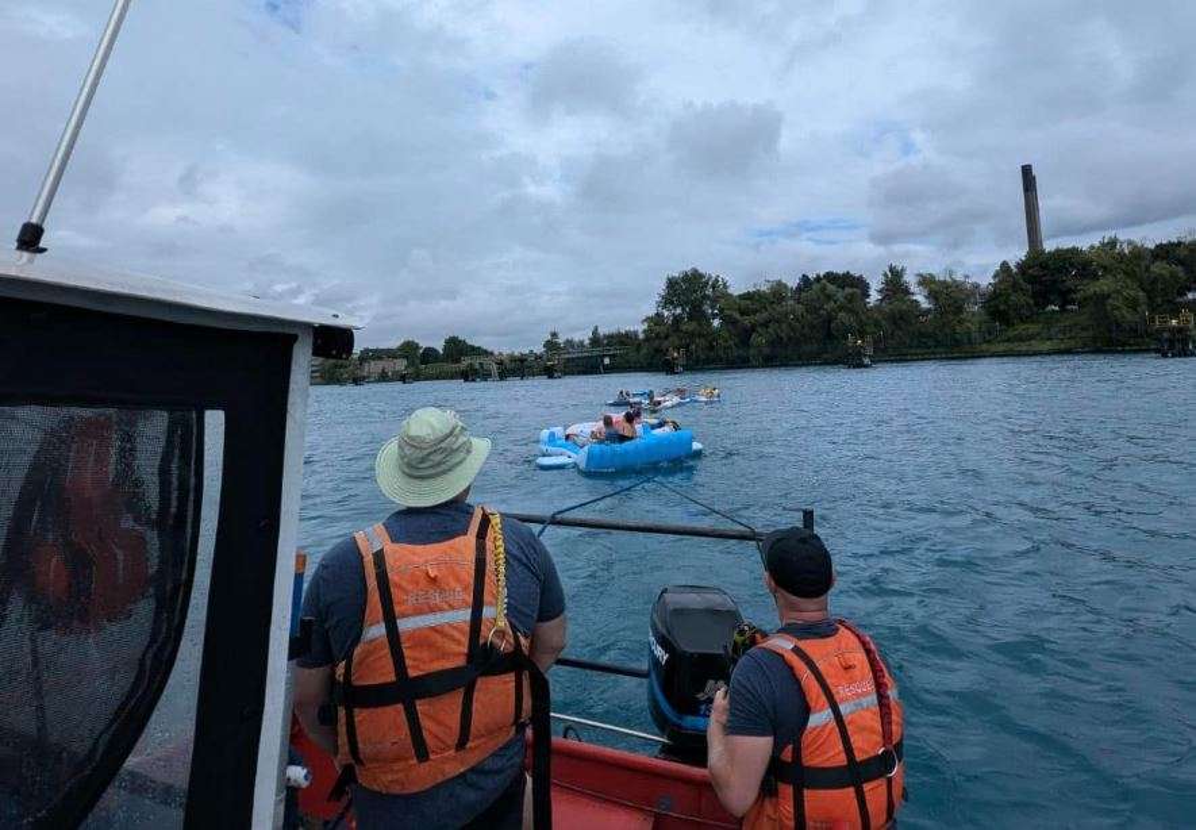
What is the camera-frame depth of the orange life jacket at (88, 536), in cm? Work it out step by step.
Edges: (88, 416), (88, 629)
Physical size parallel to the image plane ≈ 39.6 cm
Apparent size = 629 − 416 = 213 px
Focal length ≈ 660 px
Distance = focal length × physical size / apparent size = 660 × 39.6 / 213 = 122.7 cm
